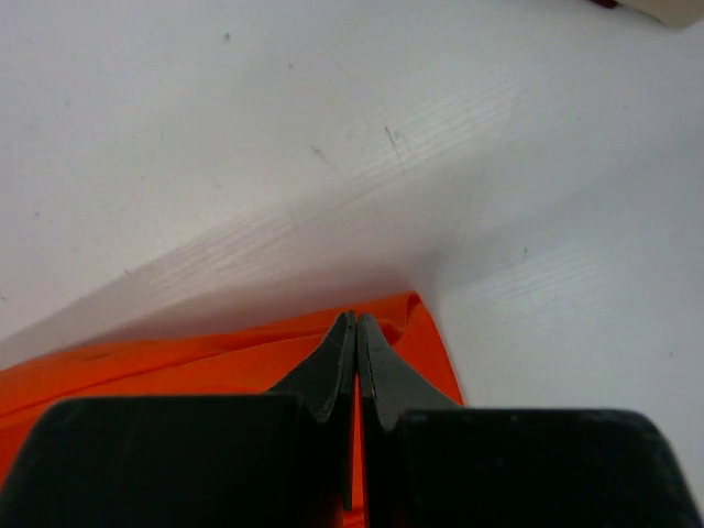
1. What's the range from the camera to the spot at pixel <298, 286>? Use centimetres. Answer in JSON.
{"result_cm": 26.5}
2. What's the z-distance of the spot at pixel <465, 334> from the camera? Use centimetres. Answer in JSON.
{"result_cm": 25.3}
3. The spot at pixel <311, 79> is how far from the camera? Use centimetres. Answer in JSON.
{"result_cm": 23.9}
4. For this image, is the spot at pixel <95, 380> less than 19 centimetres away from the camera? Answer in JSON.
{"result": false}
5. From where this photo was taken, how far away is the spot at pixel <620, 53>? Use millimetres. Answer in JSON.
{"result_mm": 210}
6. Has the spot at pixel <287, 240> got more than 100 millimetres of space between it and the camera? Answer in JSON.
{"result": true}
